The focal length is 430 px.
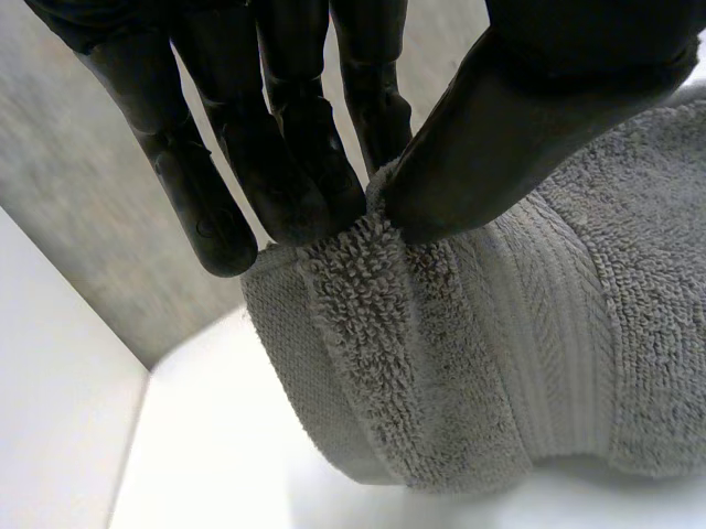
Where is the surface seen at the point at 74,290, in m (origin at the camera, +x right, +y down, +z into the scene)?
(-0.390, 0.031, 0.600)

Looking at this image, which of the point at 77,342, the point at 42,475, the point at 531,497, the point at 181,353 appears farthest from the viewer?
the point at 181,353

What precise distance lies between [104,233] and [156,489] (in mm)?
370

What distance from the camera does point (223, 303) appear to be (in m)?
0.682

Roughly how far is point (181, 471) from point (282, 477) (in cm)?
13.1

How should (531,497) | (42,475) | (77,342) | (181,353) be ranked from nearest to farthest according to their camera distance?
(531,497)
(42,475)
(77,342)
(181,353)

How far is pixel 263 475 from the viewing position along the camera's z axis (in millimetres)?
344

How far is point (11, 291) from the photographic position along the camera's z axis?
1.554ft

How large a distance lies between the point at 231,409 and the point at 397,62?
55.0 centimetres

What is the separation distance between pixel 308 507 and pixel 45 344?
0.363 m

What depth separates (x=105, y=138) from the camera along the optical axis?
1.889 ft

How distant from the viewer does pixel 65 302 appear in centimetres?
56.0

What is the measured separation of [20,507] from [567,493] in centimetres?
38.4

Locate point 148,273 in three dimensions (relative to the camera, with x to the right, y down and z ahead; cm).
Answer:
(-30.4, 0.8, 63.7)

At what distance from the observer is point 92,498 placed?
15.46 inches

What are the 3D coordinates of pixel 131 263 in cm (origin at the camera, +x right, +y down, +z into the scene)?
(-32.3, -0.6, 62.6)

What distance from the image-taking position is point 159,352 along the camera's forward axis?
67.0cm

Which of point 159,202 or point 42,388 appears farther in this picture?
point 159,202

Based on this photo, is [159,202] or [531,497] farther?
[159,202]

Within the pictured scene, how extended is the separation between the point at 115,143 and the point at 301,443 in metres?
0.477

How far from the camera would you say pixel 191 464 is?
402 millimetres

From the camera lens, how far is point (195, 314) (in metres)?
0.674

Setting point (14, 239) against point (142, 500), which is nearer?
point (142, 500)
